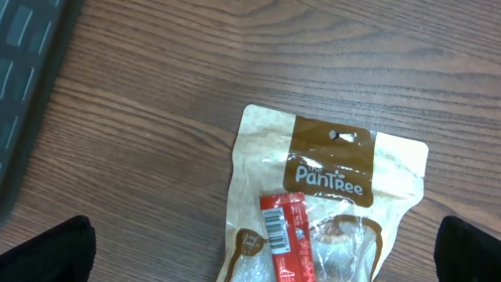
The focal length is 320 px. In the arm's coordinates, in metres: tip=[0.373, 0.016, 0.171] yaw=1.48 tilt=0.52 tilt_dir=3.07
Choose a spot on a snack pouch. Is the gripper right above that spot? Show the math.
Snack pouch: pixel (327, 210)
Going straight down, the gripper lands at: (260, 177)
Error right in the image ≈ 0.051 m
Error up in the image ≈ -0.022 m
Image right, in the arm's axes = (cos(yaw), sin(yaw)) = (cos(1.48), sin(1.48)) = (0.091, 0.996)
Image up, in the arm's axes = (-sin(yaw), cos(yaw)) = (-0.996, 0.091)
Move = error right × image right + error up × image up = 0.051 × (0.091, 0.996) + (-0.022) × (-0.996, 0.091) = (0.027, 0.049) m
Target = tip + move = (0.373, 0.016) + (0.027, 0.049) = (0.400, 0.065) m
Distance to move = √(0.027² + 0.049²) = 0.056 m
Lined up (within 0.02 m)? 0.056 ≥ 0.02, so no
